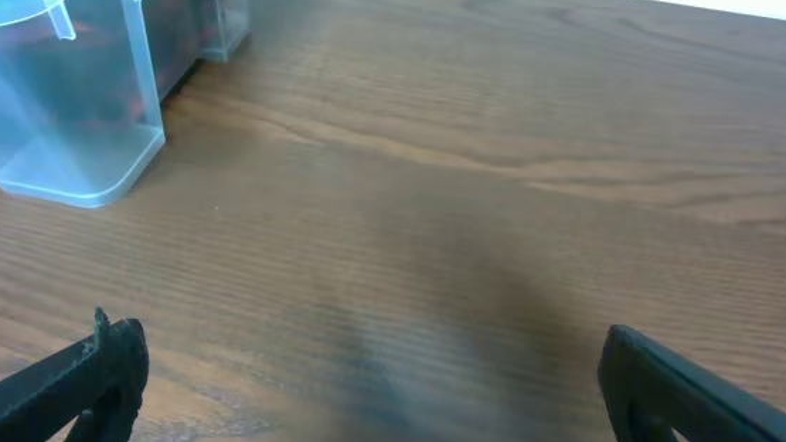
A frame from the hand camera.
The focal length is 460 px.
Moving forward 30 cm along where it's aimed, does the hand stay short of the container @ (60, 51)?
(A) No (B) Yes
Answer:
A
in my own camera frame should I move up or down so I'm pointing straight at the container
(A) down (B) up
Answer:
B
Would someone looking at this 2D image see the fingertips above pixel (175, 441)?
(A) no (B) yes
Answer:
B
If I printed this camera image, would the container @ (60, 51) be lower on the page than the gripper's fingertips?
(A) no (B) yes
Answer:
A
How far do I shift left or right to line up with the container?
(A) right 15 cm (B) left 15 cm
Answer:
B
